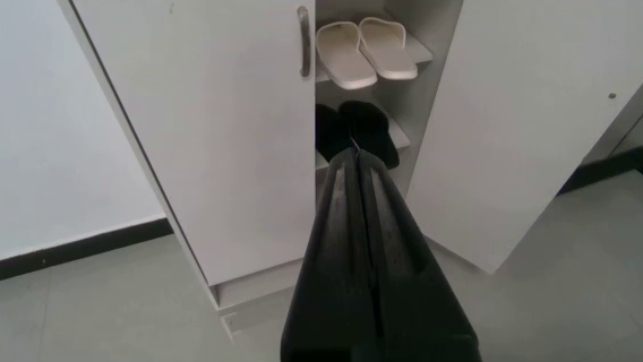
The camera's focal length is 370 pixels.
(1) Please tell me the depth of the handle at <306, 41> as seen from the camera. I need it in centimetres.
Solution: 49.9 centimetres
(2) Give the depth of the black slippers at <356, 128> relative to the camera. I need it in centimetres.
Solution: 87.4 centimetres
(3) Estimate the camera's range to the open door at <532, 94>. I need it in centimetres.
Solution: 58.4 centimetres
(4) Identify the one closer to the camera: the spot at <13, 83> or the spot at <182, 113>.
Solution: the spot at <182, 113>
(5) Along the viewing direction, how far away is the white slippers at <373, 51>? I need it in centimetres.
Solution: 67.4 centimetres
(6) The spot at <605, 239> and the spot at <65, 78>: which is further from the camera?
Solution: the spot at <605, 239>
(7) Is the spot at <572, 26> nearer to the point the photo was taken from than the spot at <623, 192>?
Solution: yes
